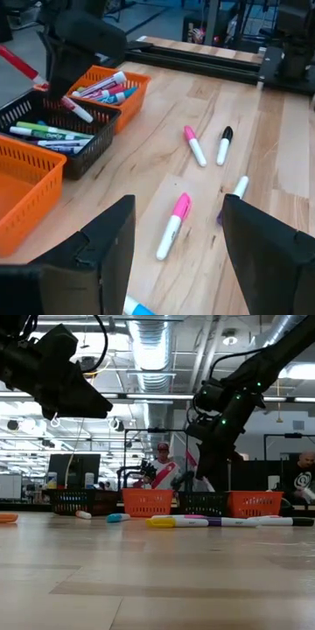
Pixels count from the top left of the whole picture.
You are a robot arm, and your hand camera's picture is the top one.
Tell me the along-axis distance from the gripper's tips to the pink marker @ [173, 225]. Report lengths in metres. 0.157 m.
